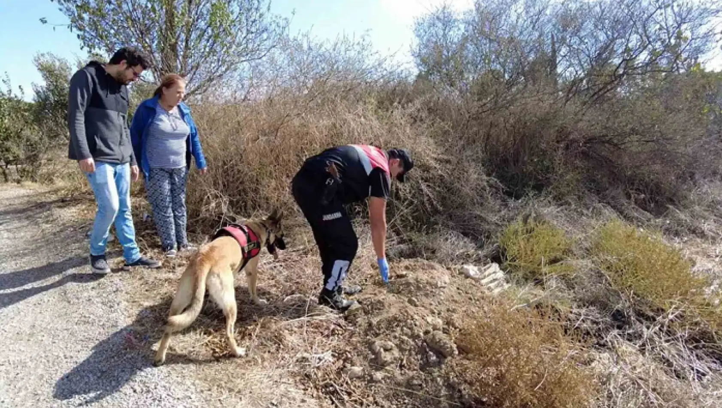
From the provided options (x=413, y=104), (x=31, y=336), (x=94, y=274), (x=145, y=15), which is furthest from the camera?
(x=413, y=104)

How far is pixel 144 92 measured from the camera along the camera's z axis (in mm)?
5734

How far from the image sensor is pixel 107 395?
2127 millimetres

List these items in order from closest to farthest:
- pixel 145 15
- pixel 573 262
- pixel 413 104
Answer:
pixel 573 262 → pixel 145 15 → pixel 413 104

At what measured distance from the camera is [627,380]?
9.68 feet

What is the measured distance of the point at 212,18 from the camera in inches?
212

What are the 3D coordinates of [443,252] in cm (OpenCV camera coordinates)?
(98, 57, 472)

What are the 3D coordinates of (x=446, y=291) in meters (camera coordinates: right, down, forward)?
(0.74, 0.75, 3.43)

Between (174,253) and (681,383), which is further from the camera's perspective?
(174,253)

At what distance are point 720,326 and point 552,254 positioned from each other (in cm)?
154

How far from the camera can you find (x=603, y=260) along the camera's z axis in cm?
441

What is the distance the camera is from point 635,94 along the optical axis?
7305mm

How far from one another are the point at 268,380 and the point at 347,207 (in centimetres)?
306

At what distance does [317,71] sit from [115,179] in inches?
131

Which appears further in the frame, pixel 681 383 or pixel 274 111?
pixel 274 111

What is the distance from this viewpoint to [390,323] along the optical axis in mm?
2857

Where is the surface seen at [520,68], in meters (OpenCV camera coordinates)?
(2.92, -2.47, 7.25)

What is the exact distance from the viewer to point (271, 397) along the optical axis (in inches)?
88.6

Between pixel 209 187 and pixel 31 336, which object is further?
pixel 209 187

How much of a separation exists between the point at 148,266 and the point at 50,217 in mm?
2807

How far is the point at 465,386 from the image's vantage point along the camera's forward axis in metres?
2.54

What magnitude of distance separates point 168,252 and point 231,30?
342cm

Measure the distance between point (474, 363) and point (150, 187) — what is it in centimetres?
314
